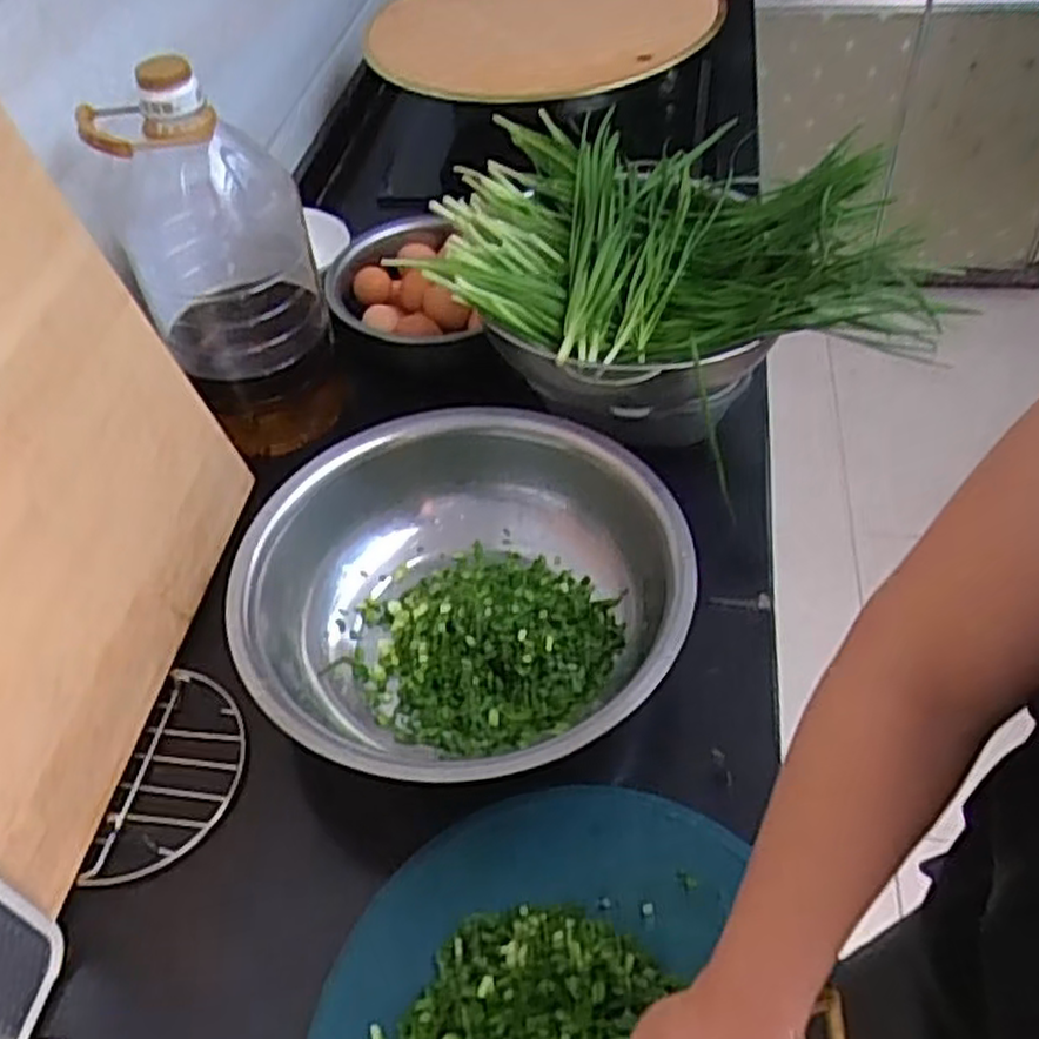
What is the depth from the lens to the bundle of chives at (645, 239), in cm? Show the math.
Opposite edges: (405, 264), (924, 289)
Actual size across the view ≈ 47.3 cm
Size in pixels = √((924 − 405)² + (289 − 264)²) = 520 px
Focal length ≈ 930 px
Depth = focal length × actual size / size in pixels = 930 × 47.3 / 520 = 84.6 cm
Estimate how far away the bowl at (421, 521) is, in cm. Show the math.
Opposite edges: (224, 597), (697, 594)
Actual size across the view ≈ 37.3 cm
Size in pixels = √((697 − 224)² + (597 − 594)²) = 473 px
Depth = focal length × actual size / size in pixels = 930 × 37.3 / 473 = 73.3 cm
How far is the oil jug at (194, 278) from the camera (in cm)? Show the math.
Opposite edges: (145, 59), (300, 449)
Actual size across the view ≈ 38.0 cm
Size in pixels = √((300 − 145)² + (449 − 59)²) = 420 px
Depth = focal length × actual size / size in pixels = 930 × 38.0 / 420 = 84.1 cm
